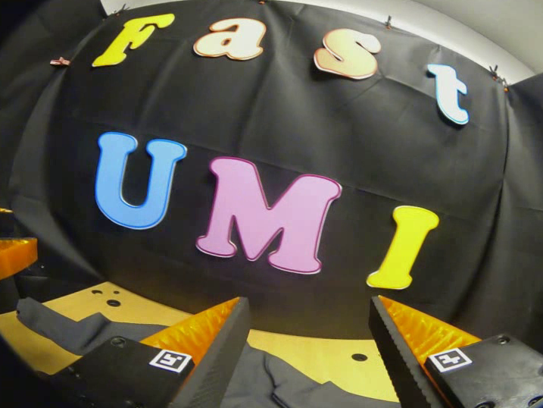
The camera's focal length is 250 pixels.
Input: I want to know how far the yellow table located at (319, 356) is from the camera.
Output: 22.9 inches
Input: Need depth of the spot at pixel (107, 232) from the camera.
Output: 26.5 inches
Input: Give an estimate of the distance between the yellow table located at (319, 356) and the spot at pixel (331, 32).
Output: 46.9 inches
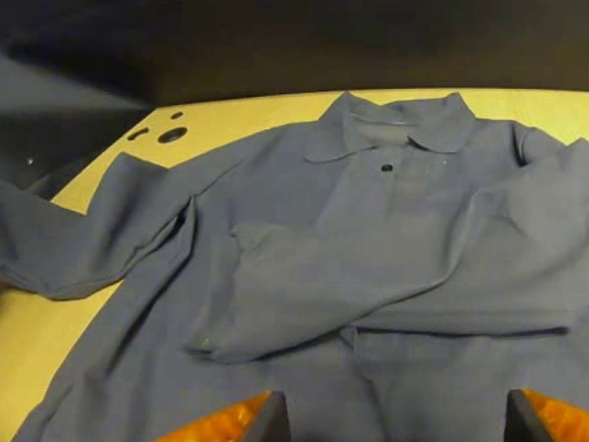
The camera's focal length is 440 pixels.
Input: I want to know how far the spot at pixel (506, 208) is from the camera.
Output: 12.2 inches
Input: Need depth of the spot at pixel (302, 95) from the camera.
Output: 27.1 inches
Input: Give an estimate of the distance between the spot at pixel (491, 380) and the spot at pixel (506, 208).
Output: 6.2 inches
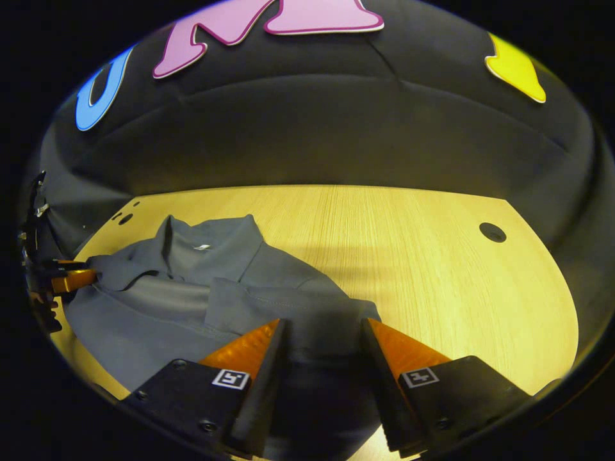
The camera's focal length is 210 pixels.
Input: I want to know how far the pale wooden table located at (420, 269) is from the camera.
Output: 7.9 inches
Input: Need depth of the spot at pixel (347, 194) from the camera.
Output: 13.4 inches
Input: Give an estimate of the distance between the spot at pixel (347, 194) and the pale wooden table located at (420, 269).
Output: 7.5 inches
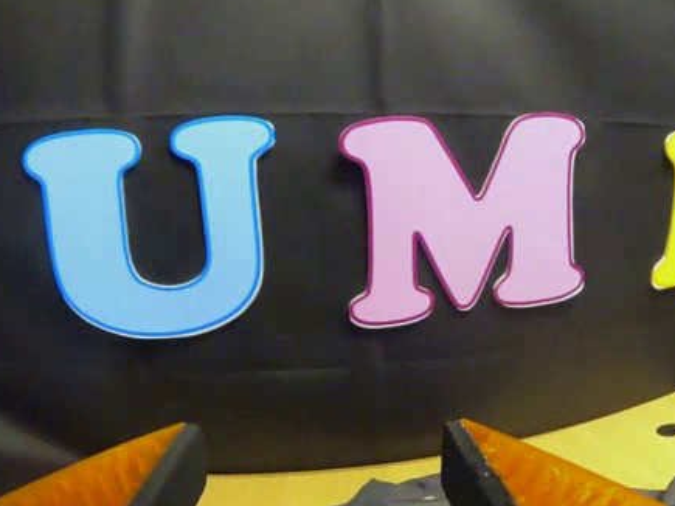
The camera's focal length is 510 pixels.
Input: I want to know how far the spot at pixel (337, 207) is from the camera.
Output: 25.4 inches
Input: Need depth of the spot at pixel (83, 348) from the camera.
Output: 25.2 inches
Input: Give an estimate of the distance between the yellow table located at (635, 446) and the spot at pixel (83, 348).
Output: 35.4 inches
